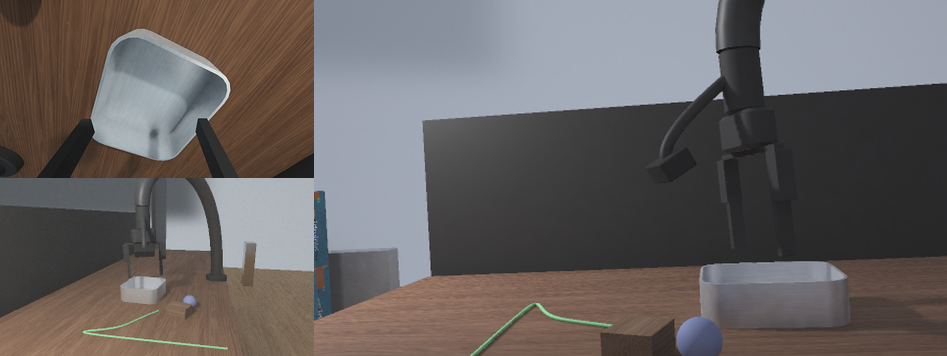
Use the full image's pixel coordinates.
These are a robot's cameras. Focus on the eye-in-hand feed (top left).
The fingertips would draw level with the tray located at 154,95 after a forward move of 6.8 cm.
